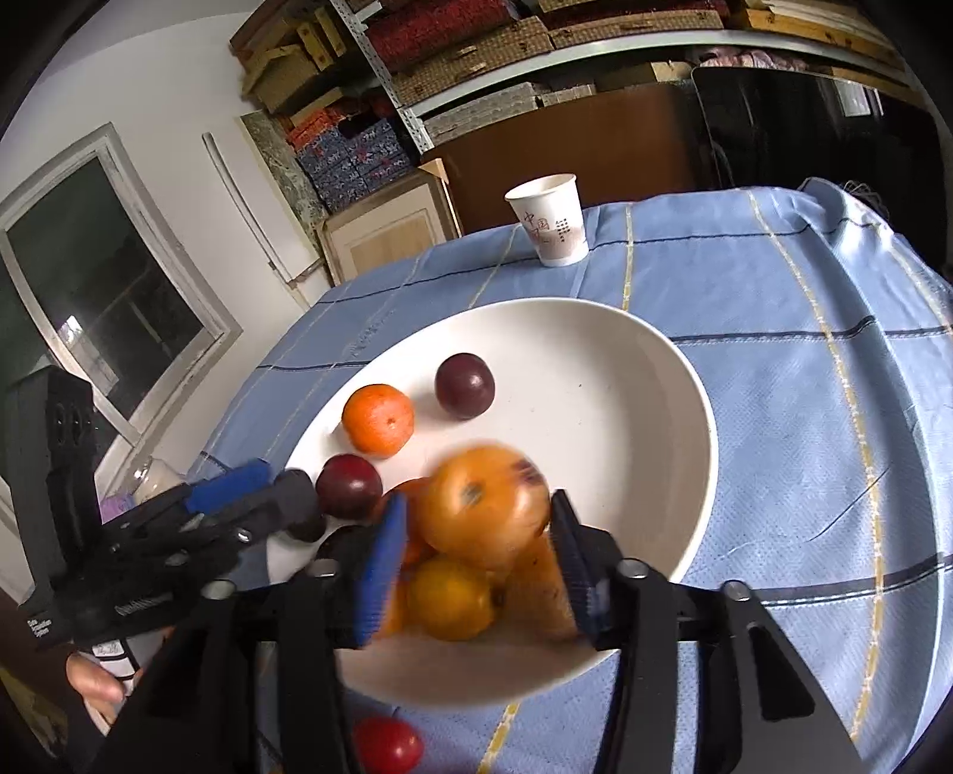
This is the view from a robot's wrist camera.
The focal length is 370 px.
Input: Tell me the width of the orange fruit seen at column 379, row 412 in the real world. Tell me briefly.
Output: Maybe 1.8 inches.
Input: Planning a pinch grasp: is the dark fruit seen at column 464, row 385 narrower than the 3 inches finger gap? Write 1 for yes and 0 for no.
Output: 1
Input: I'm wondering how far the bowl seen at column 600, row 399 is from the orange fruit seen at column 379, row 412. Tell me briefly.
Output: That's roughly 5.1 inches.
